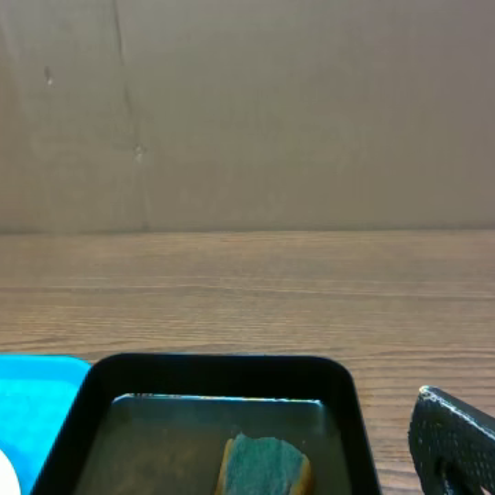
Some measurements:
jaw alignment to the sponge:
4.0 centimetres to the right, 14.9 centimetres down.
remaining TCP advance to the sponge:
10.8 centimetres.
